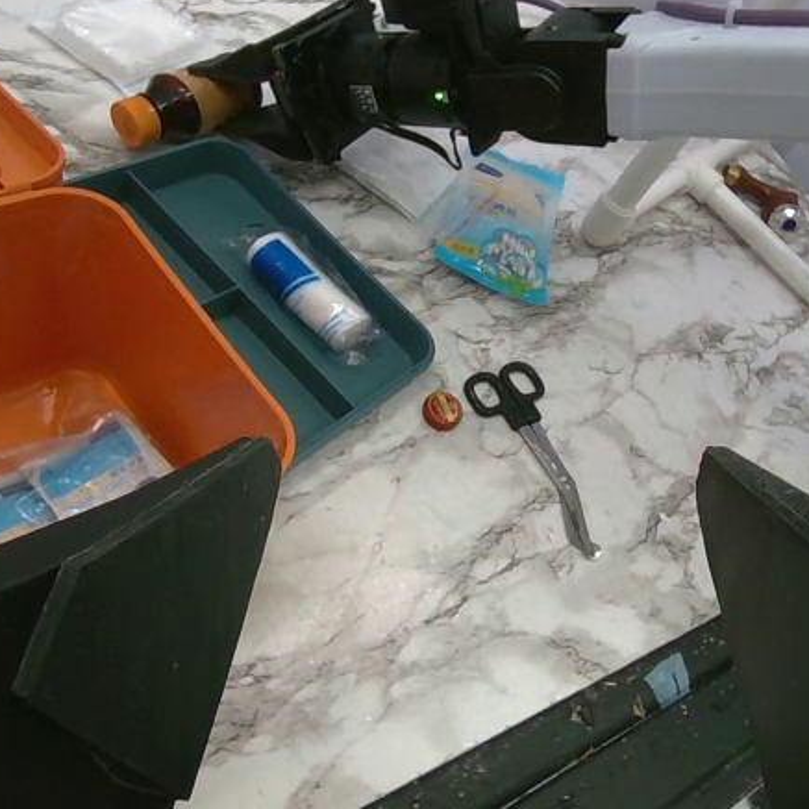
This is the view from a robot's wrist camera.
My fingers vs the orange rectangular plastic medicine kit at 47,300: how far apart, left to right? Answer in a sentence.
Relative to the jaws, the side-to-side position of the orange rectangular plastic medicine kit at 47,300 is 21.5 centimetres left.

Work out how far left or right the bottle at 182,106 is from the claw. Answer in a sentence.
The lateral offset of the bottle at 182,106 from the gripper fingertips is 20.9 centimetres left.

Is the gripper going to be short of the bottle at 182,106 even after moving 80 centimetres in the direction it points? Write 1 for yes and 0 for no.
0

Quick check: fingertips to the orange rectangular plastic medicine kit at 47,300, along the approach axis, how far? Answer in a sentence.
Looking down the gripper's axis, the fingertips are behind the orange rectangular plastic medicine kit at 47,300 by 16.5 centimetres.

